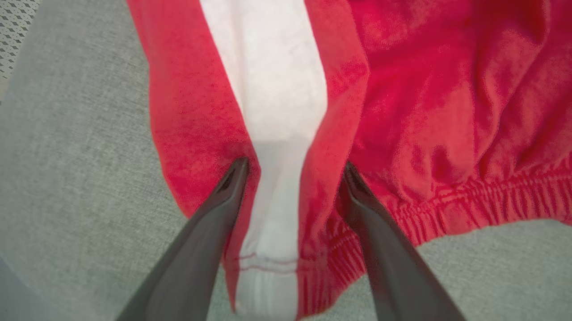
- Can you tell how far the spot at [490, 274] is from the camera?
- 97 mm from the camera.
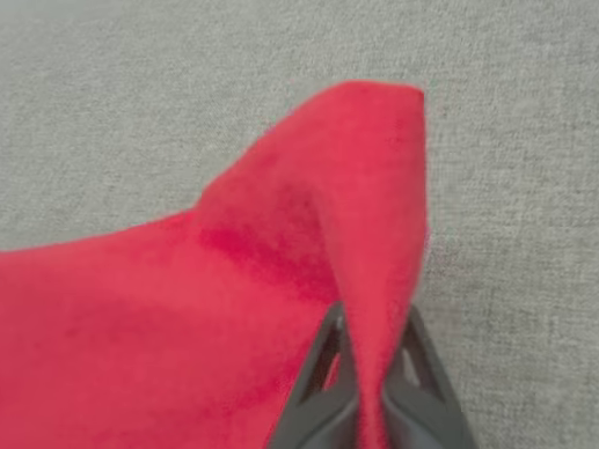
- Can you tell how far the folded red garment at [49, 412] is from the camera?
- 157 mm from the camera.
